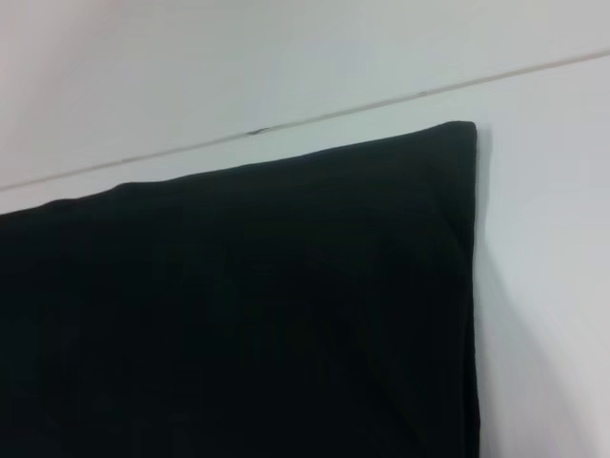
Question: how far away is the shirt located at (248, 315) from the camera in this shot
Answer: approximately 29.8 centimeters

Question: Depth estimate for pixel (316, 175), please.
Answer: approximately 34.3 centimeters

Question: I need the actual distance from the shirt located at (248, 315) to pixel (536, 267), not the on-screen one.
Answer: approximately 14.0 centimeters

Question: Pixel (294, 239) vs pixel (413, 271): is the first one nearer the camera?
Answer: nope

